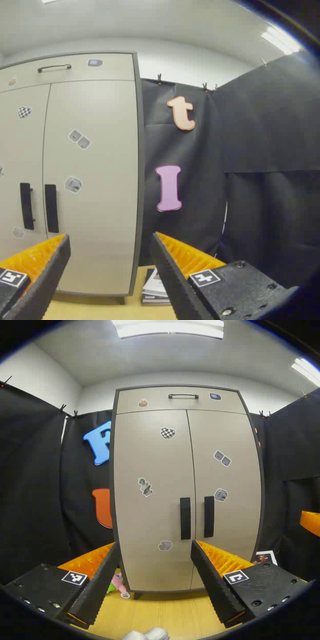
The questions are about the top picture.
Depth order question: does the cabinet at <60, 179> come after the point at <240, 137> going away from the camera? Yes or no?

no

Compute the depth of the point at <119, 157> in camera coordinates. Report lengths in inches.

Close to 16.0 in.

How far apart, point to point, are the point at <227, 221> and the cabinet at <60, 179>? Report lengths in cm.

Around 114.5 cm.

